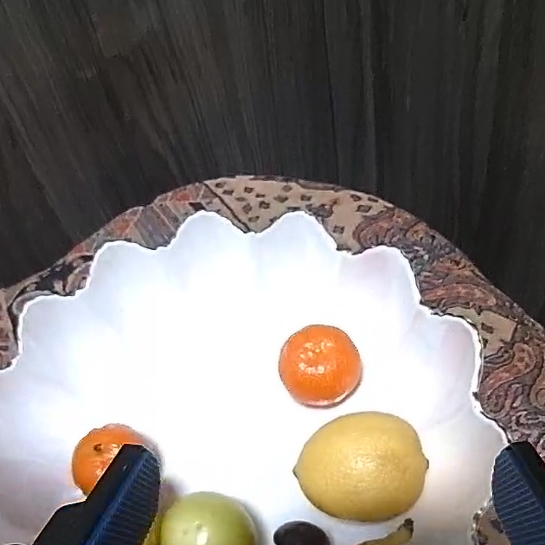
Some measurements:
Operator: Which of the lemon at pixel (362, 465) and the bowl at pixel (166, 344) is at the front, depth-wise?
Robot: The lemon
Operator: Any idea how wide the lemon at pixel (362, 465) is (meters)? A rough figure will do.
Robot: 0.06 meters
